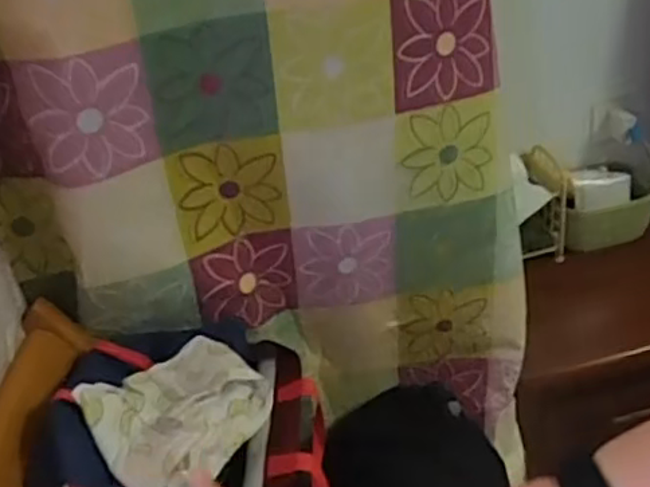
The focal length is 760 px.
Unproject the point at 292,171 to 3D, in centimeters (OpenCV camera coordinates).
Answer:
(-3.9, -8.6, 89.3)

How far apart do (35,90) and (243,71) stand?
217 mm

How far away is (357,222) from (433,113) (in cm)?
16.8

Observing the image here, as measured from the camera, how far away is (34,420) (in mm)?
775

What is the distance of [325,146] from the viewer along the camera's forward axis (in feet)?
2.877

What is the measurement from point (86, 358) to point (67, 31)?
0.397m

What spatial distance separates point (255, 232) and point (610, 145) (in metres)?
1.030

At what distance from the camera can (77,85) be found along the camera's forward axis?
0.746 meters

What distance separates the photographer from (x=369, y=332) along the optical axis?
3.564 ft

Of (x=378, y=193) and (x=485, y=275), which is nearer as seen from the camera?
(x=378, y=193)

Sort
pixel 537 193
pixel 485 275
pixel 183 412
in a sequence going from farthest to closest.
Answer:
pixel 537 193, pixel 485 275, pixel 183 412

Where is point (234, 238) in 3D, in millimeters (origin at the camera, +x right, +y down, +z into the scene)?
(-111, -7, 938)

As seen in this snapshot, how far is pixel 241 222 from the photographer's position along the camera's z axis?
0.930m

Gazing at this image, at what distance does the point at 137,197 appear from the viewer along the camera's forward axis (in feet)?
2.773

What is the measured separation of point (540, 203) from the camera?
1443mm

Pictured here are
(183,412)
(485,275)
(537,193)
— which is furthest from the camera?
(537,193)

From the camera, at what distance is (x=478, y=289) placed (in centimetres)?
106.6

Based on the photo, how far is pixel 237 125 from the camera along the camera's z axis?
871mm

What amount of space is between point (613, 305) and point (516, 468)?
391 millimetres

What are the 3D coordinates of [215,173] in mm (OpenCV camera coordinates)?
(-127, -82, 883)

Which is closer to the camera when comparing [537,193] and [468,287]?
[468,287]

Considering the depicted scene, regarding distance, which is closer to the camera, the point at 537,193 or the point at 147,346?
the point at 147,346

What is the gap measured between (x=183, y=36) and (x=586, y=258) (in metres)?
1.024
